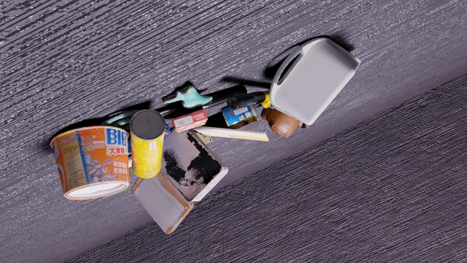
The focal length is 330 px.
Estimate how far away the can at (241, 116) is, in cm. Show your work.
Edges: (223, 117), (257, 117)
Physical span: about 9.4 cm
Span in pixels = 257 - 223 = 34 px
Distance from the camera = focal length * physical span / span in pixels = 330 * 9.4 / 34 = 91.2 cm
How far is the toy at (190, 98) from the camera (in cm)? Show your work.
Edges: (162, 100), (212, 98)
Physical span: about 10.5 cm
Span in pixels = sqrt((212 - 162)^2 + (100 - 98)^2) = 50 px
Distance from the camera = focal length * physical span / span in pixels = 330 * 10.5 / 50 = 69.3 cm
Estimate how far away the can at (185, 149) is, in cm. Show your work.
Edges: (163, 149), (202, 149)
Physical span: about 11.8 cm
Span in pixels = 202 - 163 = 39 px
Distance from the camera = focal length * physical span / span in pixels = 330 * 11.8 / 39 = 99.8 cm
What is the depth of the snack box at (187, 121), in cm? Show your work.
Edges: (174, 126), (207, 115)
Physical span: about 8.2 cm
Span in pixels = sqrt((207 - 174)^2 + (126 - 115)^2) = 35 px
Distance from the camera = focal length * physical span / span in pixels = 330 * 8.2 / 35 = 77.3 cm
